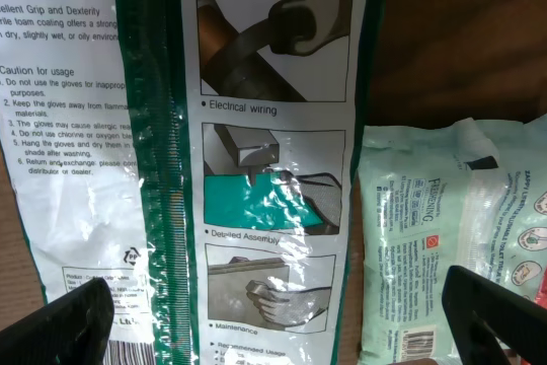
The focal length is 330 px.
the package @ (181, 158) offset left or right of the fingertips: Left: 3 cm.
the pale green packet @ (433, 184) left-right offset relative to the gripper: Right: 6 cm.
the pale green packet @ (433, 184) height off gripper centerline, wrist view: Up: 2 cm.
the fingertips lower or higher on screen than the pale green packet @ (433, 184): Lower.
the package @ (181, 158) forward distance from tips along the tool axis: 4 cm.
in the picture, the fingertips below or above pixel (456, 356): Above.
